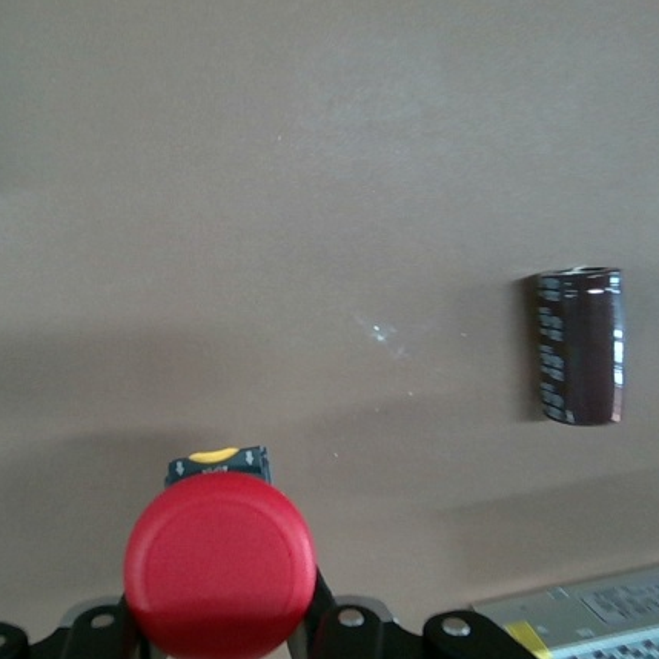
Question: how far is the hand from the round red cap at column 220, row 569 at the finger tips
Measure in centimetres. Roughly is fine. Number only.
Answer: 5

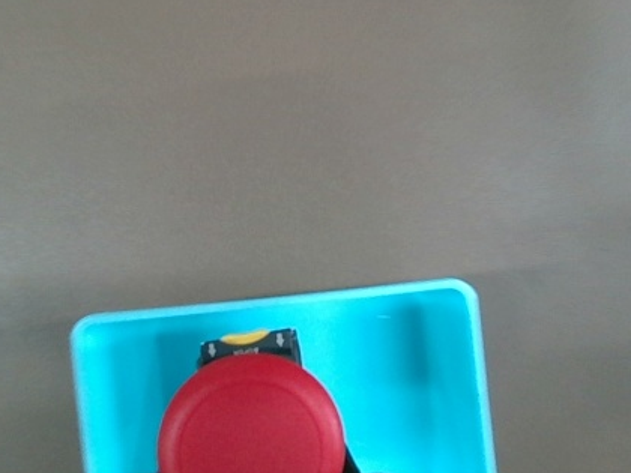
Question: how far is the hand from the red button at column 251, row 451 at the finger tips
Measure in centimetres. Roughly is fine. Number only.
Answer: 5

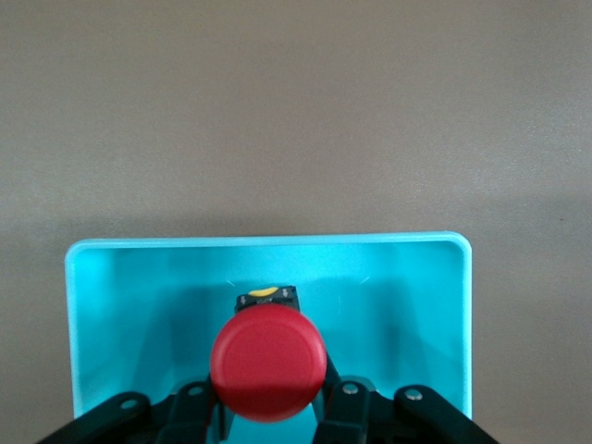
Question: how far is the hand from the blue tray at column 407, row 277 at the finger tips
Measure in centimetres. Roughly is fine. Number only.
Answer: 8

